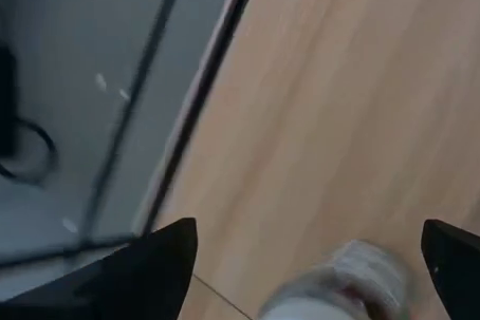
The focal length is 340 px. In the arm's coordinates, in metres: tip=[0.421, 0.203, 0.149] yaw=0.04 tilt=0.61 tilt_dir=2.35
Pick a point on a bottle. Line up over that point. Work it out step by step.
Bottle: at (309, 318)
Spot straight below the gripper: (379, 224)
Offset right in the image ≈ -0.006 m
Offset up in the image ≈ -0.028 m
Image right, in the arm's axes = (cos(yaw), sin(yaw)) = (cos(0.04), sin(0.04)) = (0.999, 0.040)
Image up, in the arm's axes = (-sin(yaw), cos(yaw)) = (-0.040, 0.999)
Move = offset right × image right + offset up × image up = -0.006 × (0.999, 0.040) + (-0.028) × (-0.040, 0.999) = (-0.005, -0.028) m
Goal = tip + move = (0.421, 0.203) + (-0.005, -0.028) = (0.416, 0.175) m
Distance to move = √((-0.005)² + (-0.028)²) = 0.028 m
Lined up already (within 0.02 m)? 0.028 ≥ 0.02, so no
